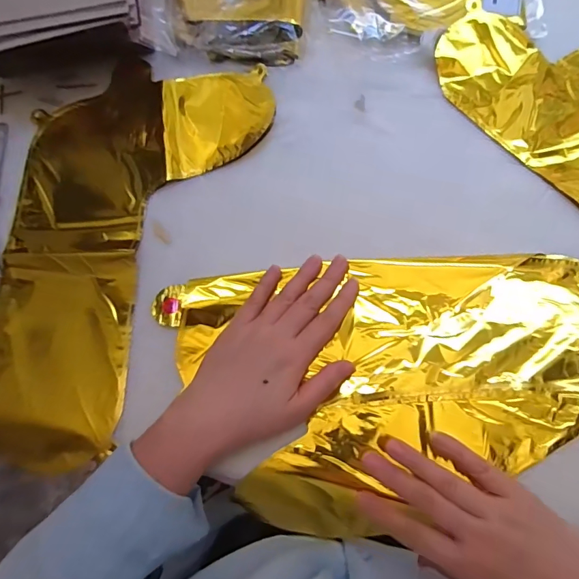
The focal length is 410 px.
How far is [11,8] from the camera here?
0.53m

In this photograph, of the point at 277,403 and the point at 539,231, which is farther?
the point at 539,231

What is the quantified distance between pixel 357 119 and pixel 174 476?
370 mm

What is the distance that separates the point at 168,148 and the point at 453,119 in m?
0.29

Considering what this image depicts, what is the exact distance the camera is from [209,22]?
450mm

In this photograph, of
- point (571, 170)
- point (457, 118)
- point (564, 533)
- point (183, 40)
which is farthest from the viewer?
point (183, 40)

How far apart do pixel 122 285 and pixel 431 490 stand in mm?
313

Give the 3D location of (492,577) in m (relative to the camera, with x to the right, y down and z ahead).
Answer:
(0.138, 0.196, 0.264)

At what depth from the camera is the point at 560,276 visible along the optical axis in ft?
1.14

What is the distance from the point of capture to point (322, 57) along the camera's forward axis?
1.448 ft

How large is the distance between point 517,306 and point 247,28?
38.6 centimetres

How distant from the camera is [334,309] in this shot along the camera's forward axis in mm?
359

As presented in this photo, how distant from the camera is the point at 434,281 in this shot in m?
0.36

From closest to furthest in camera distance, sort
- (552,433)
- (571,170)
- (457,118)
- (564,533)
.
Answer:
(564,533), (552,433), (571,170), (457,118)

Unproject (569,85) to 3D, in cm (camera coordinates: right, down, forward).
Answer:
(29.3, -21.2, 39.9)

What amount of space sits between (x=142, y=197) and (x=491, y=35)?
0.39m

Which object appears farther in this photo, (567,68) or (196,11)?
(196,11)

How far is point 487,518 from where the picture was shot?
0.27 metres

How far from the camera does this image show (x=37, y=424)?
0.38m

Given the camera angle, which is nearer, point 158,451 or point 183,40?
point 158,451

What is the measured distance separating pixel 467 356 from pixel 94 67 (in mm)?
496

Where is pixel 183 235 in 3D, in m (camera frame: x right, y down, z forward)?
(-0.098, -0.051, 0.414)

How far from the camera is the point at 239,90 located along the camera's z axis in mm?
444
